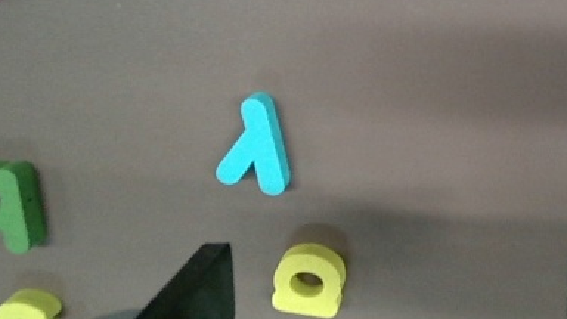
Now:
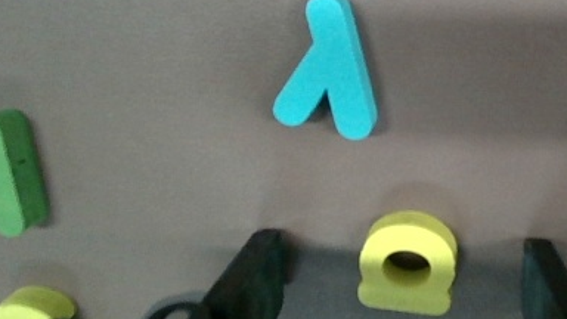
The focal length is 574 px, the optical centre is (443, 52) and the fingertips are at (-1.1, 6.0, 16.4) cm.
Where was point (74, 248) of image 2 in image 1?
[64, 263]
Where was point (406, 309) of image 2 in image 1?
[306, 312]
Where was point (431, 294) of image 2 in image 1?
[324, 302]
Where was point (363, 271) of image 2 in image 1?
[276, 285]
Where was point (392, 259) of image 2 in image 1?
[297, 277]
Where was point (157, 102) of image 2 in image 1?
[131, 161]
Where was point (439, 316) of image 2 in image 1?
[330, 317]
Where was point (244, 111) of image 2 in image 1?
[195, 170]
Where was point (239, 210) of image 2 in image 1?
[189, 239]
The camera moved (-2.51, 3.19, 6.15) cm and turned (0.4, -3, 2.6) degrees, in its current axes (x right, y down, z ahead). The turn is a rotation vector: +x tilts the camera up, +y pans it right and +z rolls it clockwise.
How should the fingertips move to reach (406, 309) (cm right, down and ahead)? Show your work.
In image 1: (306, 312)
Lens distortion: small
With the camera's turn undone = (306, 312) rotated by (-0.4, 3, -2.6) degrees = (349, 319)
Shift in x = 349 - 406 = -57 px
Pixels from centre = 349 - 443 = -94 px
Depth = (focal length · move right - pixels from centre · move ahead) / shift = (574 · (-2.51) - (-94) · 6.15) / (-57) = (-1440.74 - (-578.1)) / (-57) = -862.64 / (-57) = 15.1 cm
Right of the camera = (x - centre x) · depth / focal length = (406 - 443) · 15.1 / 574 = -1.0 cm
Down from the camera = (y - centre y) · depth / focal length = (309 - 52) · 15.1 / 574 = 6.8 cm
From the fingertips = (right, down, depth) - fingertips = (-1.0, 6.8, 15.1) - (-1.1, 6.0, 16.4) = (0.1, 0.8, -1.3) cm
Between the fingers? yes
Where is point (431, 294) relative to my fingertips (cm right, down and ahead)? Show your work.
In image 1: (324, 302)
Lens distortion: small
With the camera's turn undone = (324, 302) rotated by (-0.4, 3, -2.6) degrees = (366, 309)
Shift in x = 366 - 431 = -65 px
Pixels from centre = 366 - 443 = -77 px
Depth = (focal length · move right - pixels from centre · move ahead) / shift = (574 · (-2.51) - (-77) · 6.15) / (-65) = (-1440.74 - (-473.55)) / (-65) = -967.19 / (-65) = 14.9 cm
Right of the camera = (x - centre x) · depth / focal length = (431 - 443) · 14.9 / 574 = -0.3 cm
Down from the camera = (y - centre y) · depth / focal length = (294 - 52) · 14.9 / 574 = 6.3 cm
From the fingertips = (right, down, depth) - fingertips = (-0.3, 6.3, 14.9) - (-1.1, 6.0, 16.4) = (0.8, 0.3, -1.5) cm
Between the fingers? yes
